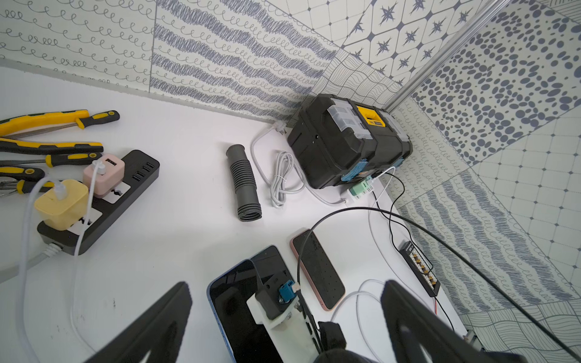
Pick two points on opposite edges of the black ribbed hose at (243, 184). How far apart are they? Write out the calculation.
Physical size ≈ 16.4 cm
Edge pixels: (236, 144), (251, 220)
Size in pixels = √((251 - 236)² + (220 - 144)²) = 77 px
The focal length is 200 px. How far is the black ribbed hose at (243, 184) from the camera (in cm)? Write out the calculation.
Distance from the camera = focal length · physical size / size in pixels = 200 · 16.4 / 77 = 42.6 cm
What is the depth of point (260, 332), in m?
0.317
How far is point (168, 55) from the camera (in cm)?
44.0
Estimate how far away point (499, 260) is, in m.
0.585
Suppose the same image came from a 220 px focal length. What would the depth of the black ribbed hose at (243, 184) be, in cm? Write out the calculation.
Distance from the camera = focal length · physical size / size in pixels = 220 · 16.4 / 77 = 46.9 cm
